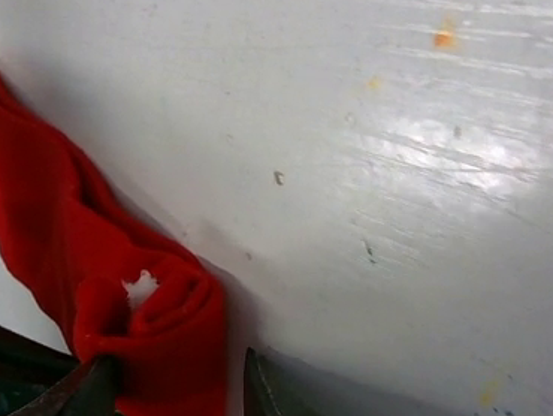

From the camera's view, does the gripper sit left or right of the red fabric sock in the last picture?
right
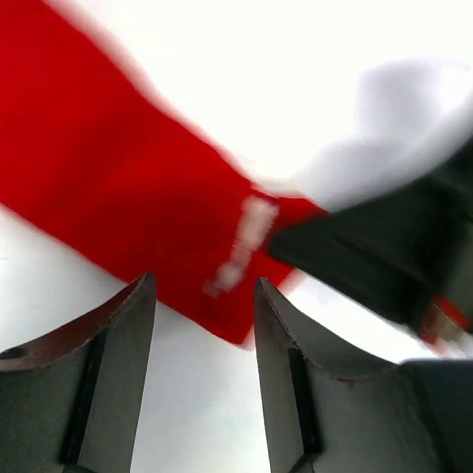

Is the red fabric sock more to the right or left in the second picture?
left
